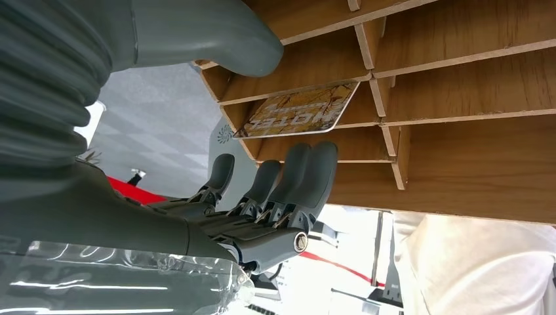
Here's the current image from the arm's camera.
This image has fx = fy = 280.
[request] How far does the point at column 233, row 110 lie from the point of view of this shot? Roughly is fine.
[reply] Roughly 17 centimetres.
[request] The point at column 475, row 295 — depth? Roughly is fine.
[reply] About 31 centimetres.
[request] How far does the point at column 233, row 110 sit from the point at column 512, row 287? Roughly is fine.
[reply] I'd say 34 centimetres.
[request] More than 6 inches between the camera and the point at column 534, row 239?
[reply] yes
